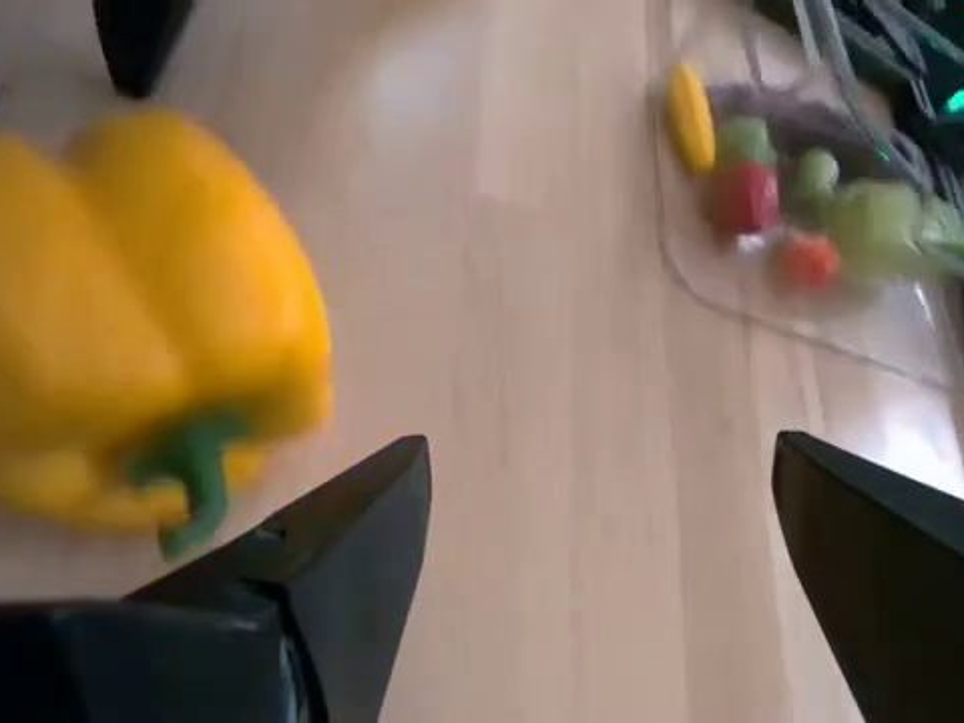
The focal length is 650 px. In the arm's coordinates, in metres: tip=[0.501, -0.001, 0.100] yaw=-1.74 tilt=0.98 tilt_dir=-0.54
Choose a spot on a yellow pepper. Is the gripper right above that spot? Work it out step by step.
Yellow pepper: pixel (115, 338)
Where the gripper would land: (408, 580)
Offset right in the picture ~ -0.076 m
Offset up in the picture ~ 0.018 m
Picture right, in the arm's axes = (cos(yaw), sin(yaw)) = (cos(-1.74), sin(-1.74)) = (-0.168, -0.986)
Picture up, in the arm's axes = (-sin(yaw), cos(yaw)) = (0.986, -0.168)
Move = offset right * picture right + offset up * picture up = -0.076 * (-0.168, -0.986) + 0.018 * (0.986, -0.168) = (0.031, 0.072) m
Goal = tip + move = (0.501, -0.001) + (0.031, 0.072) = (0.532, 0.071) m
Length of the move = sqrt(0.031**2 + 0.072**2) = 0.078 m
Lined up (within 0.02 m)? 0.078 >= 0.02, so no
